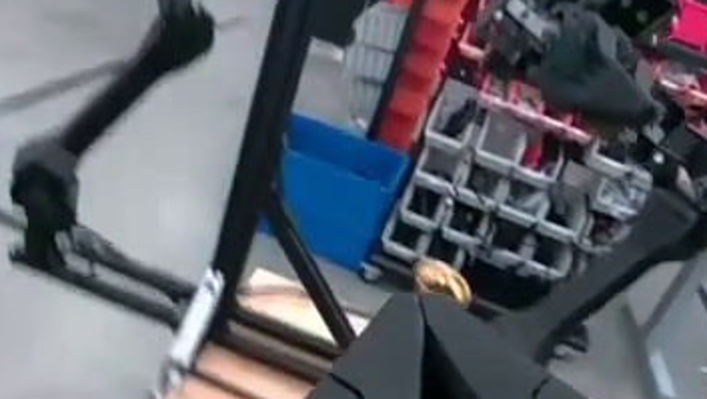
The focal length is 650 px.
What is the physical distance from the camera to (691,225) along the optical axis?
695mm

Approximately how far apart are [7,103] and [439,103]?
1.868 m

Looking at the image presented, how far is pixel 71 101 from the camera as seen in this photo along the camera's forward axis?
2.985 metres

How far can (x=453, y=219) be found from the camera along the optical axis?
2.427m

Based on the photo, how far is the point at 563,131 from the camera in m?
2.240

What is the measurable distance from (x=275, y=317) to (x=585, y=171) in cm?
174.2

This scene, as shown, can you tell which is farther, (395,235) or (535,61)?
(395,235)

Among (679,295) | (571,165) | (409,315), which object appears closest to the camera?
(409,315)

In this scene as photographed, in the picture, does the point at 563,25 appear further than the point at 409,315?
Yes

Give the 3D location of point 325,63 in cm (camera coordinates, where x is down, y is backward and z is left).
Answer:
(-92.3, -442.0, 19.0)

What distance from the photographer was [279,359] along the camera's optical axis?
81.0cm

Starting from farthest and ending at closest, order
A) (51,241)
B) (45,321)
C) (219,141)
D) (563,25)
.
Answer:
(219,141), (45,321), (51,241), (563,25)

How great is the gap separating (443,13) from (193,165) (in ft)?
4.143

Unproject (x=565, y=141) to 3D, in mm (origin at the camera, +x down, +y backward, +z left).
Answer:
(-203, -2277, -744)

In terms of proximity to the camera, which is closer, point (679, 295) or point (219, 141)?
point (679, 295)

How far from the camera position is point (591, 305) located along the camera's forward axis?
74.5 centimetres

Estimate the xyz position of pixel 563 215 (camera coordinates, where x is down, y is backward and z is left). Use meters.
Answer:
(0.060, -2.377, -0.771)

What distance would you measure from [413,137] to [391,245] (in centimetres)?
57.8

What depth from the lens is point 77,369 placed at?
167.3 cm

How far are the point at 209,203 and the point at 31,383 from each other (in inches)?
46.55

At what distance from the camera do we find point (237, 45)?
4.542 meters

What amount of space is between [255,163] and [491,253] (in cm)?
182.3

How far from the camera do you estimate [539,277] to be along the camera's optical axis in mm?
2380
